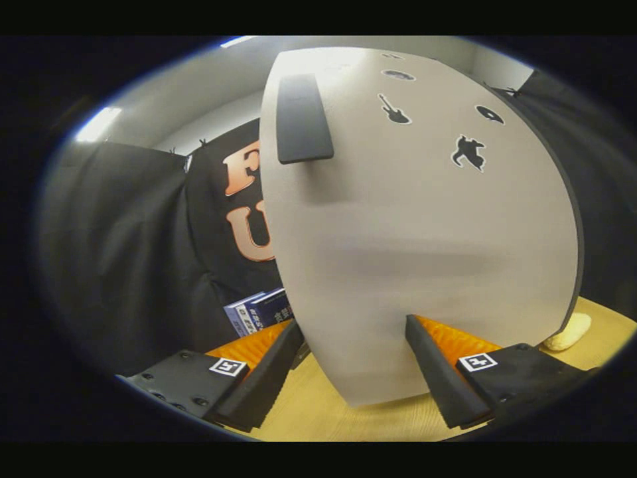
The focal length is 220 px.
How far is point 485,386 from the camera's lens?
4.2 cm

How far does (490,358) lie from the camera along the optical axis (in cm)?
5.8

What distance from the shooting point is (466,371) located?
57 millimetres

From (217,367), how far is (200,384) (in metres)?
0.016

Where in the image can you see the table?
[320,418]

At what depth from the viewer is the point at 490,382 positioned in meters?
0.043

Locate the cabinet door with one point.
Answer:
(426, 253)

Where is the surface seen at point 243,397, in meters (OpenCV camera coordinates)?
(-0.032, 0.067, 0.057)

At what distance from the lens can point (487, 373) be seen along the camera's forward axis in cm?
4.9

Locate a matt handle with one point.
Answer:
[302, 119]

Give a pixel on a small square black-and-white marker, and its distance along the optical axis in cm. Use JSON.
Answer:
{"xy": [477, 362], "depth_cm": 5.9}

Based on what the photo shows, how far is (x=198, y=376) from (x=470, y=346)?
5.21 inches

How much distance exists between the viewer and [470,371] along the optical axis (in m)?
0.055

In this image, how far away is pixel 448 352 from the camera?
0.082 m

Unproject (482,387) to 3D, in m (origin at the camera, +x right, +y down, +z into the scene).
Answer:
(0.056, 0.062, 0.042)

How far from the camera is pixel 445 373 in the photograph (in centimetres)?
6.6
